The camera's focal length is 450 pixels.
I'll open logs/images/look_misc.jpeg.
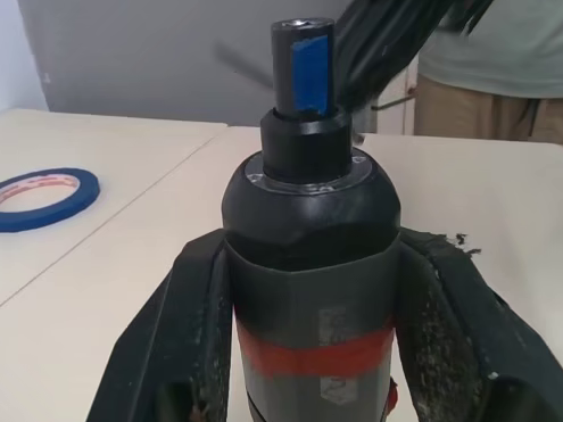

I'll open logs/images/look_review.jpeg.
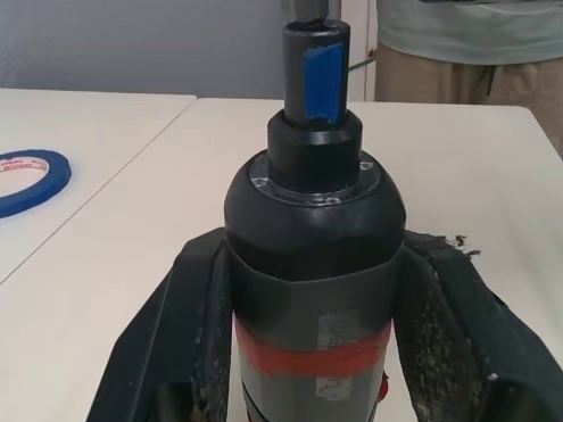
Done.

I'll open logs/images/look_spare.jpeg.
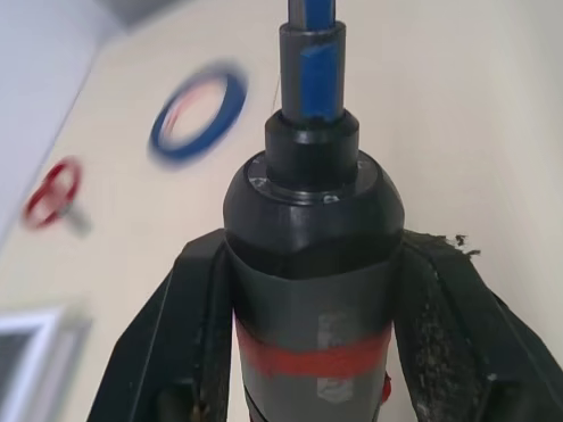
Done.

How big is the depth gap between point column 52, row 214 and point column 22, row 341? 13.5 cm
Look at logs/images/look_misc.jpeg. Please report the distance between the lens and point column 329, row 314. 7.9 cm
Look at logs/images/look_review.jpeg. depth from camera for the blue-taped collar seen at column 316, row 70 6.8 cm
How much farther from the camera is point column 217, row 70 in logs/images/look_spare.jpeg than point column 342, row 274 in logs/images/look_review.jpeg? 40.3 cm
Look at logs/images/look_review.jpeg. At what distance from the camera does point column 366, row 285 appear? 7.8 cm
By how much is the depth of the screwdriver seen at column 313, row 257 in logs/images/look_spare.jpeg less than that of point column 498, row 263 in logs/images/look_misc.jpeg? 24.1 cm
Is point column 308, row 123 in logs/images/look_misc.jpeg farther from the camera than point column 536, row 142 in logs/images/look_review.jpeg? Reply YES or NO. NO
